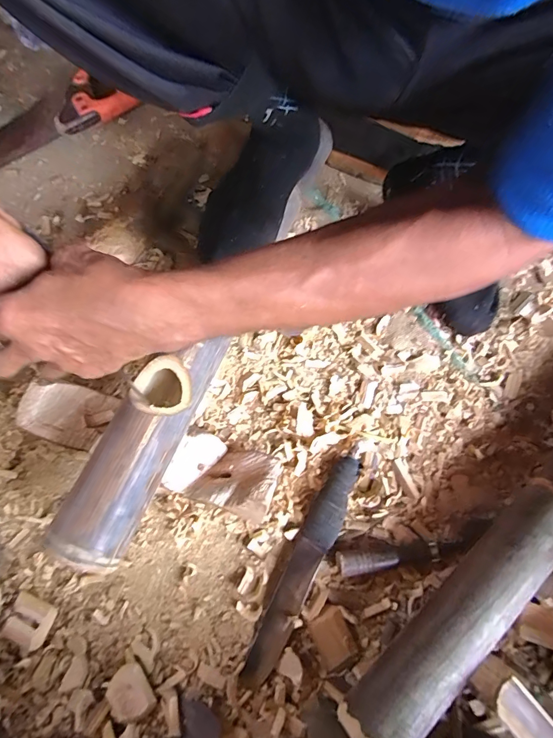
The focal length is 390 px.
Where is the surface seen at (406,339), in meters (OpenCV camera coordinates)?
(0.169, -0.037, 0.519)

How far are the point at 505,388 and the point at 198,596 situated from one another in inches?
17.62

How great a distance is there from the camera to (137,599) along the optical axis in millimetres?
416

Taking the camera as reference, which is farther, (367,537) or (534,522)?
(367,537)

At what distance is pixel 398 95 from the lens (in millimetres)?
382

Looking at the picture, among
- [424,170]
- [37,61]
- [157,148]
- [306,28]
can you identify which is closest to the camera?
[306,28]

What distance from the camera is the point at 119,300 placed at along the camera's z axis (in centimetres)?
24.4

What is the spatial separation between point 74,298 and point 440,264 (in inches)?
9.00

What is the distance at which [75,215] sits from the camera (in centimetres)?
58.2

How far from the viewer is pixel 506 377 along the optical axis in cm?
51.0

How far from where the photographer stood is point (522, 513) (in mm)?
398

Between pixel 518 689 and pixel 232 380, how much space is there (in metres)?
0.406

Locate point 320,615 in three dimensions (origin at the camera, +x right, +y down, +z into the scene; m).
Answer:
(0.046, 0.263, 0.407)

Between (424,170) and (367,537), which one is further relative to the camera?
(424,170)

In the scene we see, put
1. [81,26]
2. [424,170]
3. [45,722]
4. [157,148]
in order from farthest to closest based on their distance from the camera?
[157,148] > [424,170] > [45,722] > [81,26]

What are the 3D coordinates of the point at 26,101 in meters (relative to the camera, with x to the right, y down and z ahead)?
(-0.420, -0.447, 0.665)

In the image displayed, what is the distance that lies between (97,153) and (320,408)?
1.739ft

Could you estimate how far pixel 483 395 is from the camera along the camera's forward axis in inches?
19.63

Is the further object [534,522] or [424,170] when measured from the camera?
[424,170]

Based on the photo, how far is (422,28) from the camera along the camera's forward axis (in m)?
0.323

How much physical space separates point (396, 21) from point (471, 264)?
219 millimetres

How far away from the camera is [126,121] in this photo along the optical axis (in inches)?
25.14

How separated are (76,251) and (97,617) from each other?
0.376 m
